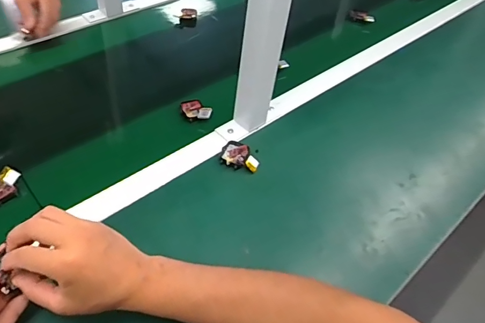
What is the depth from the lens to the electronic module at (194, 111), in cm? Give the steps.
Opposite edges: (181, 112), (212, 108)
Actual size across the line of sight ≈ 5.2 cm
Apparent size = √((212 - 181)² + (112 - 108)²) = 31 px
Focal length ≈ 410 px
Depth = focal length · actual size / apparent size = 410 · 5.2 / 31 = 68.8 cm
